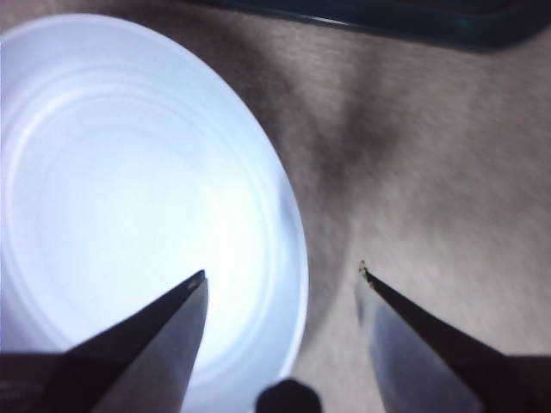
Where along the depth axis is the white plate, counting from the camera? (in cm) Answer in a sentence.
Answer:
I'd say 18.7 cm.
